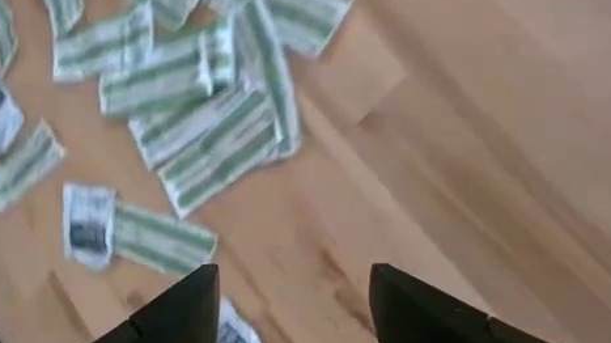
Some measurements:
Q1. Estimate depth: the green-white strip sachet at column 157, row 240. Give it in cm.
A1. 26.5

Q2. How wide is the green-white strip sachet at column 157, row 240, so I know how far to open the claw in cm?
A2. 3.4

